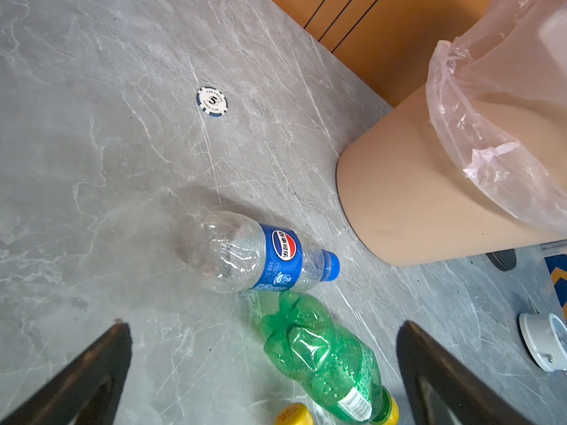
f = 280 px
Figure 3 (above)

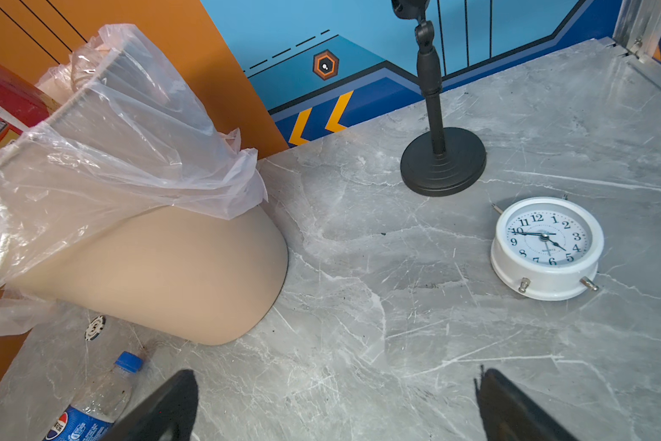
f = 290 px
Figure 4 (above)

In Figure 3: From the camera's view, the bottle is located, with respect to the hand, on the right.
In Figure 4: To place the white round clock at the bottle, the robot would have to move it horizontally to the left in the image.
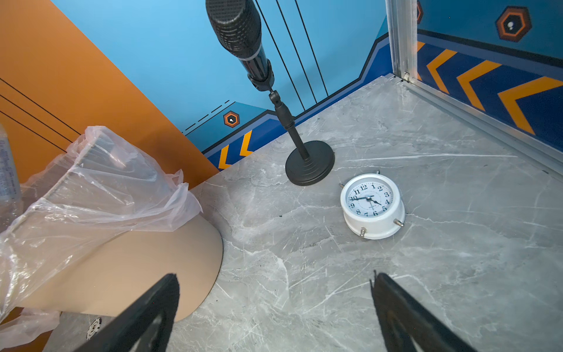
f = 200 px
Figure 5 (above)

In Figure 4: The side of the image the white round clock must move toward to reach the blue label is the left.
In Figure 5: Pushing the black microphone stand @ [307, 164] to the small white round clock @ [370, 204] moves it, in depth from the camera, closer
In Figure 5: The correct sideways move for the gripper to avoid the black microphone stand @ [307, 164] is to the left.
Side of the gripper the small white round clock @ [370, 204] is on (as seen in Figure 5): right
